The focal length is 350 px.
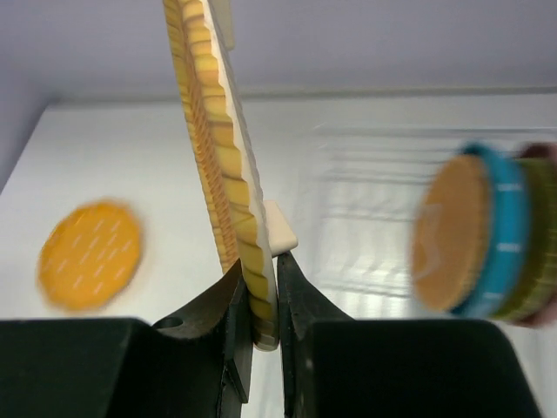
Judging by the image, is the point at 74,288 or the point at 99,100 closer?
the point at 74,288

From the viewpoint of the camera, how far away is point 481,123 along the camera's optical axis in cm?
55.7

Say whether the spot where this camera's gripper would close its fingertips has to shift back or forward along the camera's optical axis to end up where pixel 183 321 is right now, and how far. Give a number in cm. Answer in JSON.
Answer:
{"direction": "back", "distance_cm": 7.3}

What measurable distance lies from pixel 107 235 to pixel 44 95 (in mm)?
456

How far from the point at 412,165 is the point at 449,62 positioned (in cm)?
18.5

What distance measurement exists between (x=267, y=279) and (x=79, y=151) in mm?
759

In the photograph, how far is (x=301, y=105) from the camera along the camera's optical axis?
0.66 m

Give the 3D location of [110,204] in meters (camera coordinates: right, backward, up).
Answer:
(-0.308, -0.619, 0.013)

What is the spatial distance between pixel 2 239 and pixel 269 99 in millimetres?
584

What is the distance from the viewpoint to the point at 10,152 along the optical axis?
0.74 metres

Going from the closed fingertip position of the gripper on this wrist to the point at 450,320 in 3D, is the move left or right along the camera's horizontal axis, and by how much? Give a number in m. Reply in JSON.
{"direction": "right", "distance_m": 0.022}

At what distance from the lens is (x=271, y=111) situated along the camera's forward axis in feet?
2.18

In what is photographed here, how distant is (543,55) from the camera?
1.680 ft

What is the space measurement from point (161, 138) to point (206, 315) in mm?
668

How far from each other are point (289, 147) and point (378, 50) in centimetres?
21.8

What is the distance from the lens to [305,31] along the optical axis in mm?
566

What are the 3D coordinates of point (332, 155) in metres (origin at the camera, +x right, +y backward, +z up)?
(0.088, -0.588, 0.096)

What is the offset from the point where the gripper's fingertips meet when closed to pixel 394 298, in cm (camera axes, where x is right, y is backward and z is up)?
(16.0, -31.4, -9.8)

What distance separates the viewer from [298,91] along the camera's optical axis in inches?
26.66

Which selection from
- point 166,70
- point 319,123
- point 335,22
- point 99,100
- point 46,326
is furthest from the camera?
point 99,100

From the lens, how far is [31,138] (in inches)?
30.50

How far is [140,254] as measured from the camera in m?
0.57

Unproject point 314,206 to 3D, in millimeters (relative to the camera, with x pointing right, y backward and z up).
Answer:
(55, -550, 7)

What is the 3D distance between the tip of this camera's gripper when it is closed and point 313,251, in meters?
0.37

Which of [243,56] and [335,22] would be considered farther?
[243,56]

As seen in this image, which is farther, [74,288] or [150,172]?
[150,172]

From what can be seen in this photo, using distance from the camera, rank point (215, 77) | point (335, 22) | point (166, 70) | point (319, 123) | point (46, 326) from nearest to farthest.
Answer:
point (46, 326), point (215, 77), point (335, 22), point (319, 123), point (166, 70)
